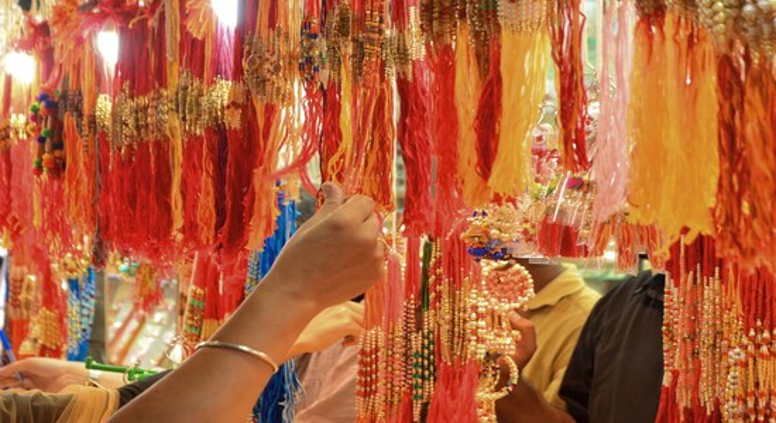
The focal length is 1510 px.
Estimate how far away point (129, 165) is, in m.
1.688
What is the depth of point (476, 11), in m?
1.268
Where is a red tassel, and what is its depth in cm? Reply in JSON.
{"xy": [445, 136], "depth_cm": 130.6}
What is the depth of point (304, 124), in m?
1.447
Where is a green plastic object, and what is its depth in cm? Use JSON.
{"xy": [120, 370], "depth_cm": 178.5}
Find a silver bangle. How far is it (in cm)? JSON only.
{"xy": [241, 350], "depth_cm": 112.5}
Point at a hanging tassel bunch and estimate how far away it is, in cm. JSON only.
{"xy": [682, 134], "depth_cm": 113.9}
